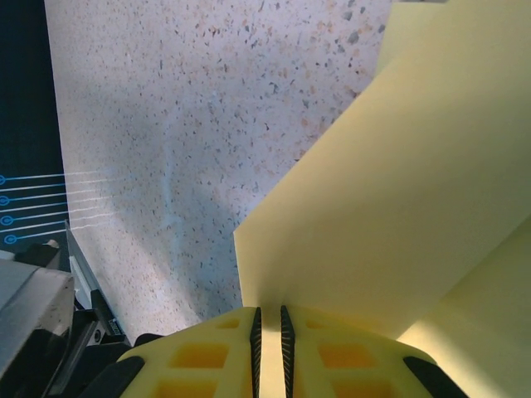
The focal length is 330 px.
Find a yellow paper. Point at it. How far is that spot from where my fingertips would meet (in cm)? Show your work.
Where the fingertips would meet: pixel (271, 322), depth ≈ 9.3 cm
Yellow paper: pixel (413, 186), depth ≈ 7.5 cm
Forward = object depth - fingertip depth = 7.5 - 9.3 = -1.8 cm
Right of the fingertips ≈ 3.3 cm
Down from the fingertips ≈ -3.8 cm
Total distance = √(forward² + right² + down²) = √((-1.8)² + 3.3² + (-3.8)²) = 5.3 cm
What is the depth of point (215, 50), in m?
0.152
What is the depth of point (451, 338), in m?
0.086
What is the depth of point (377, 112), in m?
0.076
